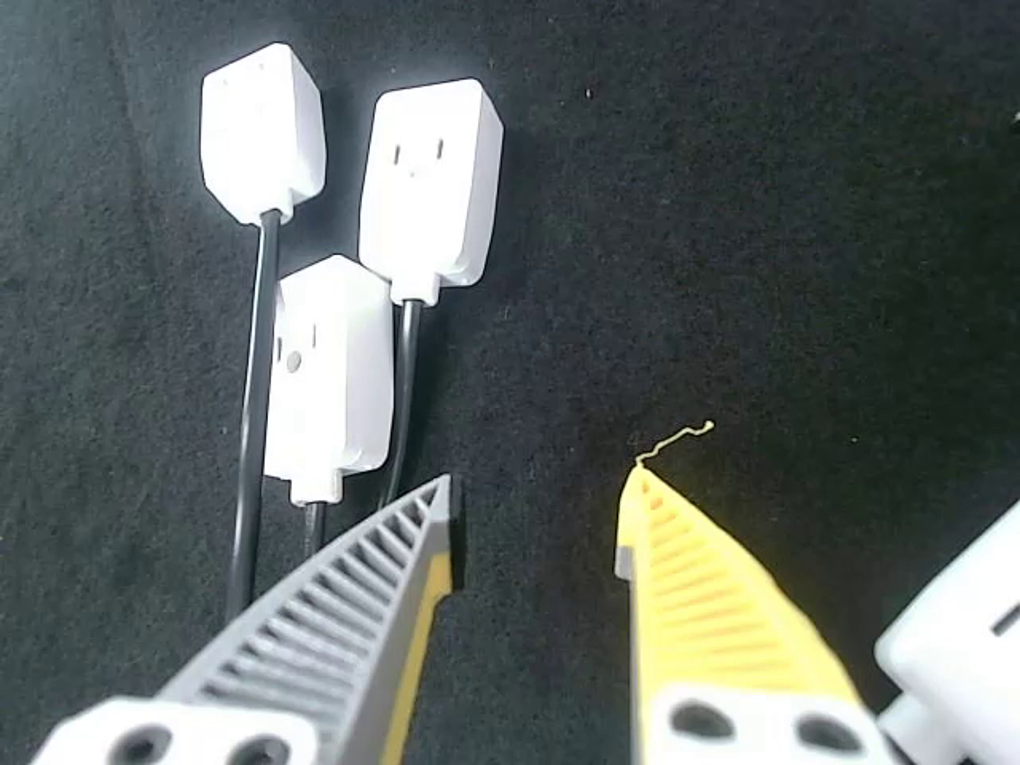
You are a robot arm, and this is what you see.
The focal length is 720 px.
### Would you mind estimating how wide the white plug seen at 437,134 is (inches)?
1.3

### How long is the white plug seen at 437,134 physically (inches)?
2.1

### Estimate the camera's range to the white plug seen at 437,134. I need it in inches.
6.9

